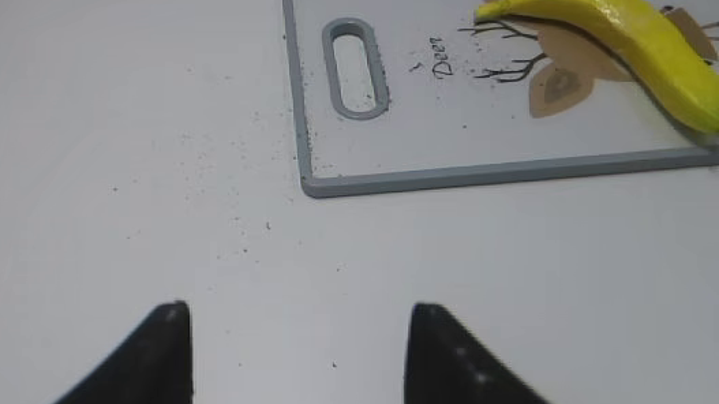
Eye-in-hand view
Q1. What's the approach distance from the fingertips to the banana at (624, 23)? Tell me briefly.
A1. 36.6 cm.

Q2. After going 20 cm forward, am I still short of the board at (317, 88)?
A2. yes

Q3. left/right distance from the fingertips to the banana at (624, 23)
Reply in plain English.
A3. 22.5 cm to the right to line up with the banana at (624, 23).

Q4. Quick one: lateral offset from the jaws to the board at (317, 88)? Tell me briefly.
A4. Should be 1.8 cm to the right.

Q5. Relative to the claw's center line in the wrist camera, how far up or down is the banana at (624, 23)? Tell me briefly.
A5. Roughly 0.8 cm up.

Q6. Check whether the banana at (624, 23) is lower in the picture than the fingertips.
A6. No.

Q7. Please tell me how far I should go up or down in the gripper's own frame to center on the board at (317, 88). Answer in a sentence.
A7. The up/down offset of the board at (317, 88) from the tool axis, in the gripper frame, is 3.6 cm down.

